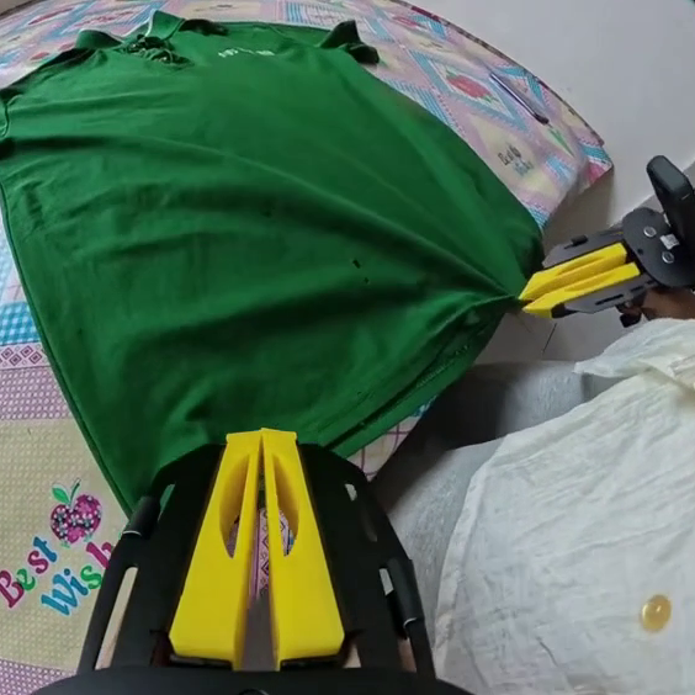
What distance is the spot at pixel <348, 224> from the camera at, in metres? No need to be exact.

0.30 m.

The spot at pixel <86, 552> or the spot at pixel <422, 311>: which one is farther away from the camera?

The spot at pixel <422, 311>.

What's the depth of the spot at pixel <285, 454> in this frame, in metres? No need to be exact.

0.10 m.

